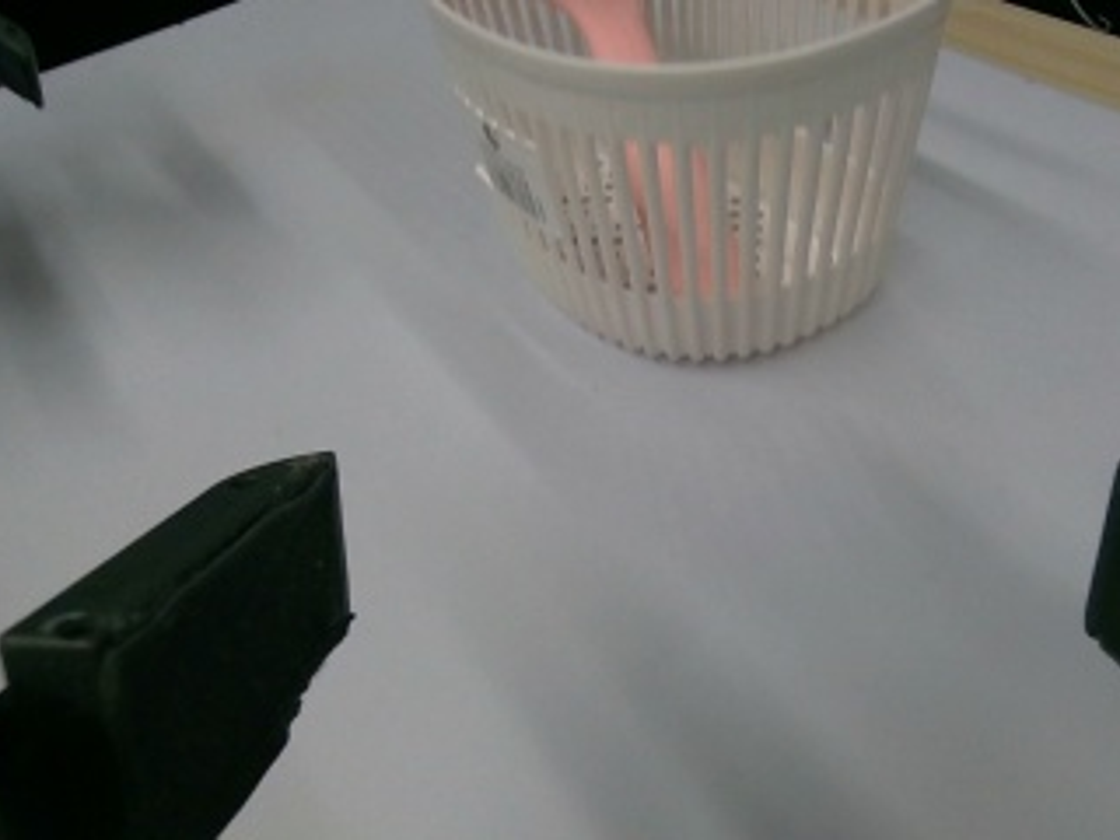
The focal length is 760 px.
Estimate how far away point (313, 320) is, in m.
0.281
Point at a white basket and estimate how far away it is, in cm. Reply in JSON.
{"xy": [782, 96], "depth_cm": 17.1}
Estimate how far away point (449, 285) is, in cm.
28.5
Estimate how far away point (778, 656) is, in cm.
18.5
